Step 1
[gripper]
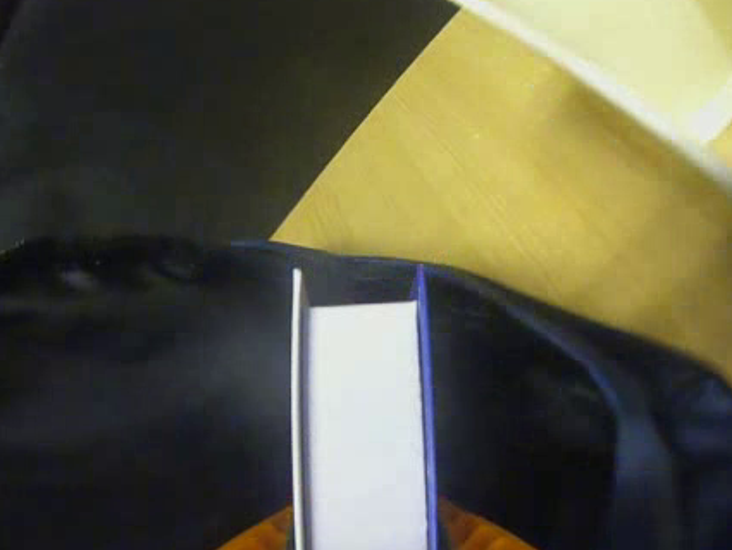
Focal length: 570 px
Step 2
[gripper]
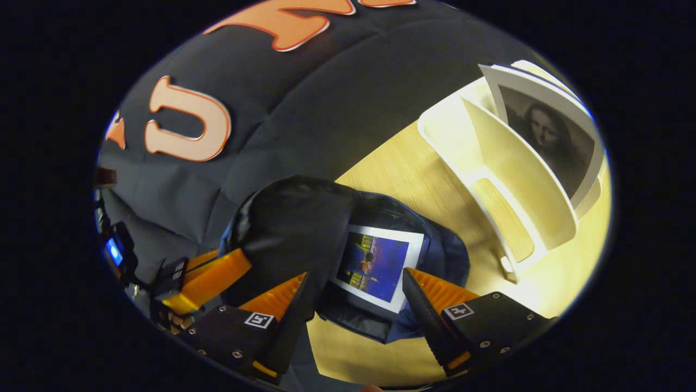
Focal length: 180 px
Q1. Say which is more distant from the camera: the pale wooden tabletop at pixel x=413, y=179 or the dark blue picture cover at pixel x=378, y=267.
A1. the pale wooden tabletop

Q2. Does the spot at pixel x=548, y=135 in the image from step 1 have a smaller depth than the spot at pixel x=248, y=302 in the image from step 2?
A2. no

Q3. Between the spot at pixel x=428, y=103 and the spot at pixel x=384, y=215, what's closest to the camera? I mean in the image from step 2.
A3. the spot at pixel x=384, y=215

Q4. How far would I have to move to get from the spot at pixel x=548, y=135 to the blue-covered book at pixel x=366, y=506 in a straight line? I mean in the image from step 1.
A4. about 297 millimetres

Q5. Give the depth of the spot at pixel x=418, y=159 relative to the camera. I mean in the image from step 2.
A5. about 400 millimetres

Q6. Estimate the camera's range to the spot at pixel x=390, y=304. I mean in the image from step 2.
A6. about 240 millimetres

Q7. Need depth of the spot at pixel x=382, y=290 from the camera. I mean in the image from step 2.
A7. about 264 millimetres

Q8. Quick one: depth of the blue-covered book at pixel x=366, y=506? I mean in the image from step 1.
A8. about 124 millimetres

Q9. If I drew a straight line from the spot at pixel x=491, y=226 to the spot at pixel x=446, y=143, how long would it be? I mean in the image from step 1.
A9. about 97 millimetres

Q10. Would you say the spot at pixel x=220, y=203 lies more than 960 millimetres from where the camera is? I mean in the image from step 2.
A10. no

